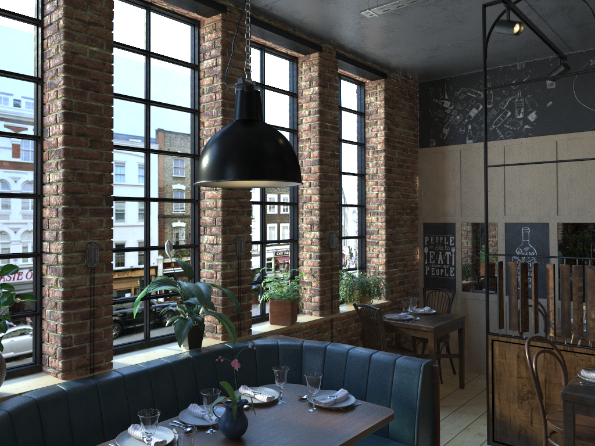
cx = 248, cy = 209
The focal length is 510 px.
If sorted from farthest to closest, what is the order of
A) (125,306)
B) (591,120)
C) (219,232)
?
(591,120) → (219,232) → (125,306)

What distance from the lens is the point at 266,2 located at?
3.84 metres

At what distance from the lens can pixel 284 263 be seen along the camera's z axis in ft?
15.3

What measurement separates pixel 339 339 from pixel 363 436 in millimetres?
2321

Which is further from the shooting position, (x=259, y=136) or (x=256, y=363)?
(x=256, y=363)

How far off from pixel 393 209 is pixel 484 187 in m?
1.76

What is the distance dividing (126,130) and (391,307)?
11.7ft

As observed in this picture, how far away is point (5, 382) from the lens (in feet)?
9.09

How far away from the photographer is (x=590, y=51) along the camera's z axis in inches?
194

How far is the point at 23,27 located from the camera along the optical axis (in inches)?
117

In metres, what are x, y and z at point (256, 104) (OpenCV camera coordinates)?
(0.03, -0.50, 2.42)

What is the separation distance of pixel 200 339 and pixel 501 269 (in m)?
2.27

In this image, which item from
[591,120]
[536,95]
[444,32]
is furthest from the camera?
[536,95]

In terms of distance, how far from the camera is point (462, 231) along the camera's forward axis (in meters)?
5.72

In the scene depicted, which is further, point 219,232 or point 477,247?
point 477,247

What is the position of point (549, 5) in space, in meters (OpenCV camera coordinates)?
(2.30, -1.57, 3.92)

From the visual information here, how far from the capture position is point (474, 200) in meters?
5.63

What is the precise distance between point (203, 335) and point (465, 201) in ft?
11.4

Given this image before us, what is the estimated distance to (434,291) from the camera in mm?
5771

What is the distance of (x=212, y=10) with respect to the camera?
3701 mm

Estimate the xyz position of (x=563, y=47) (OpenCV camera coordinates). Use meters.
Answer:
(3.01, -1.55, 4.90)

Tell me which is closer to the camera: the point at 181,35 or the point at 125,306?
the point at 125,306

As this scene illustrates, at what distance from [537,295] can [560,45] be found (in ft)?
8.56
